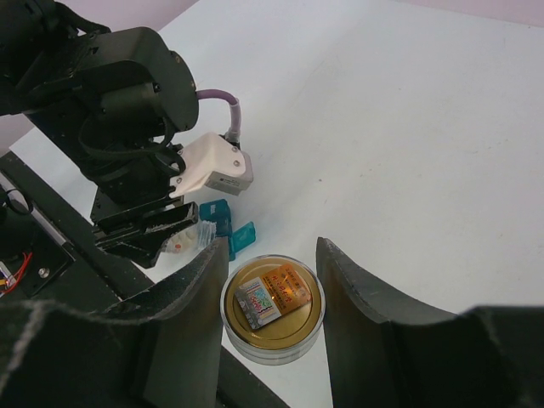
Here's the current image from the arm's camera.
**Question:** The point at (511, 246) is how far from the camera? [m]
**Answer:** 0.373 m

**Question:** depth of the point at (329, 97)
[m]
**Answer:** 0.559 m

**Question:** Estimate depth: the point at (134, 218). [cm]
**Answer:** 30.7 cm

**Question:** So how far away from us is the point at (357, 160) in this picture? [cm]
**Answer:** 47.9 cm

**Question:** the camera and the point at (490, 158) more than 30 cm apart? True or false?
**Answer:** True

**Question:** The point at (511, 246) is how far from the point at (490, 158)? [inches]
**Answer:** 5.1 in

